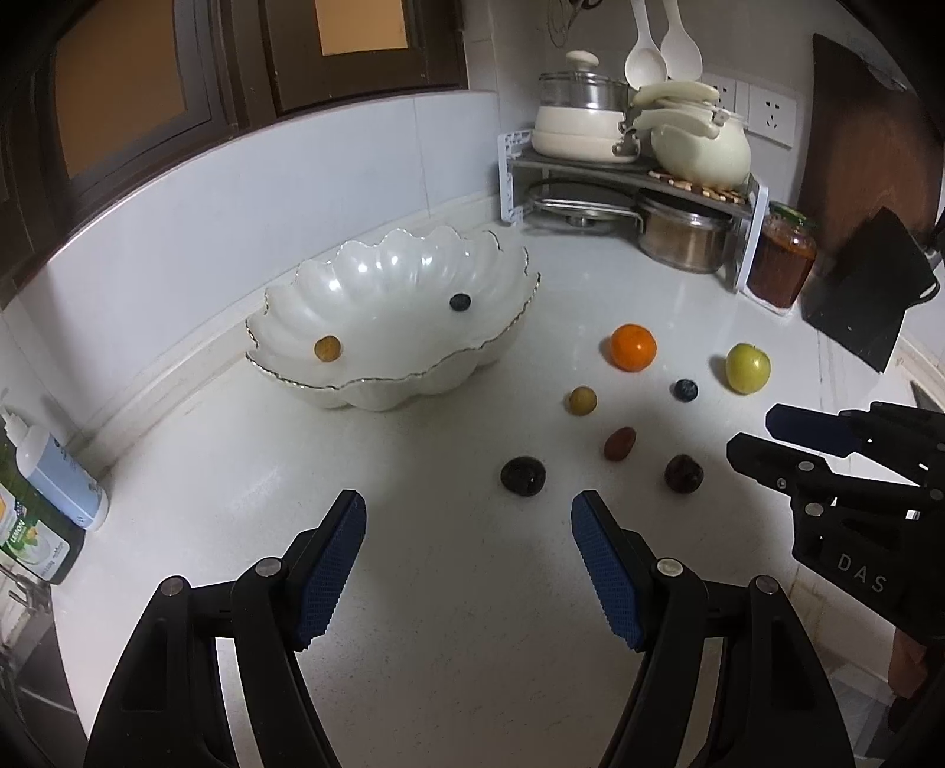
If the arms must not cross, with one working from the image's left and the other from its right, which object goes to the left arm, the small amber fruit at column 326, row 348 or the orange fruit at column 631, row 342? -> the small amber fruit
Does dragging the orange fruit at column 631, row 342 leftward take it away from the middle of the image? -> no
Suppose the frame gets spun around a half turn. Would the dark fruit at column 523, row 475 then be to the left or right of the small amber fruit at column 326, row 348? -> left
